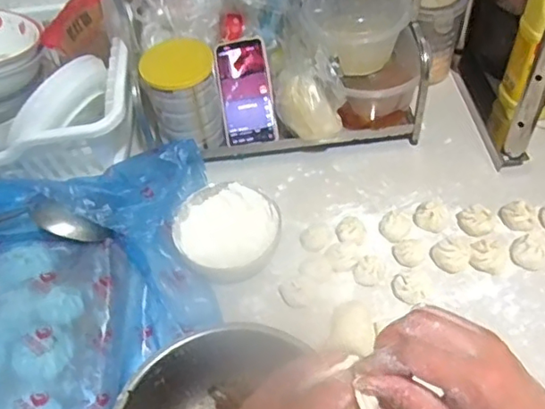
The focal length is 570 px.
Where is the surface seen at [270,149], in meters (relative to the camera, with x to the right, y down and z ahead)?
(-0.003, -0.084, 0.864)

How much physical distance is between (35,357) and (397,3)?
656 millimetres

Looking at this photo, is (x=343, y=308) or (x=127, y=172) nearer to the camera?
(x=343, y=308)

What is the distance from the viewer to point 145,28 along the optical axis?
0.84m

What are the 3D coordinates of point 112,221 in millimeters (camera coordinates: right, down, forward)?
(-212, 23, 747)

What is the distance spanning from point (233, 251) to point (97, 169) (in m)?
0.27

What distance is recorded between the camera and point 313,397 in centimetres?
35.6

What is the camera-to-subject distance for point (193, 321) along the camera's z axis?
0.70m

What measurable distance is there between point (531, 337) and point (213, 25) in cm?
60.8

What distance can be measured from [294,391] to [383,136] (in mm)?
575

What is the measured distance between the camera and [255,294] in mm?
725

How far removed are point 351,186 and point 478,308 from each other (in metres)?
0.25

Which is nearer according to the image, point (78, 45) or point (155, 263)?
point (155, 263)

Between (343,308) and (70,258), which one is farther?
(70,258)

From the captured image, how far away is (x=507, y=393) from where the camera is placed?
30.3 centimetres

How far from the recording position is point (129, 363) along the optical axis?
2.206 ft

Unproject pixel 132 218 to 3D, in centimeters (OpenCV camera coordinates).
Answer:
(-18.5, 1.8, 74.8)

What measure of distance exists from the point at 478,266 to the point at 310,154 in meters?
0.30

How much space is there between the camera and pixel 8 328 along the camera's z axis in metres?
0.68

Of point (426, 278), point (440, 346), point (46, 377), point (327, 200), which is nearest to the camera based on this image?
point (440, 346)

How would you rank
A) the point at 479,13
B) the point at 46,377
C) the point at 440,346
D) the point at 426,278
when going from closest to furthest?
the point at 440,346
the point at 46,377
the point at 426,278
the point at 479,13

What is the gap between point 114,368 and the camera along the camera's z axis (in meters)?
0.67

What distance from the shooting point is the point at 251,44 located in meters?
0.86
